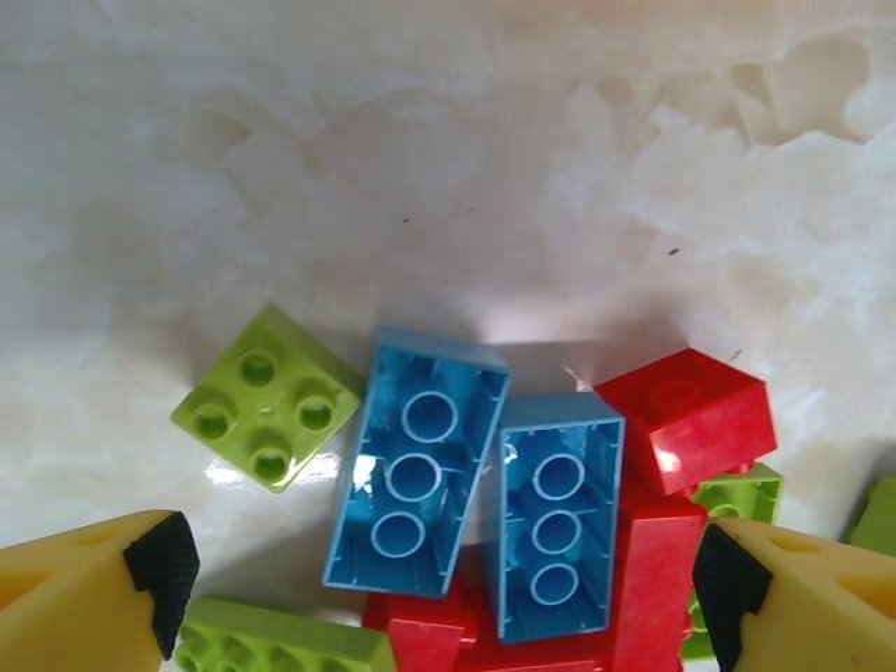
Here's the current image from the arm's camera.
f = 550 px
Which way should I slide the picture under the crop box to centre the green square brick located at (266,398), right or left? Format: JSON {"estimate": "right"}
Working leftmost-first in the camera view, which should be grasped before the other, the green square brick located at (266,398) or the red brick located at (689,417)? Format: JSON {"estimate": "the green square brick"}
Suppose the red brick located at (689,417) stays put and the gripper edges right from the camera's view. Does the gap between them shrink? Format: JSON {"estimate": "yes"}
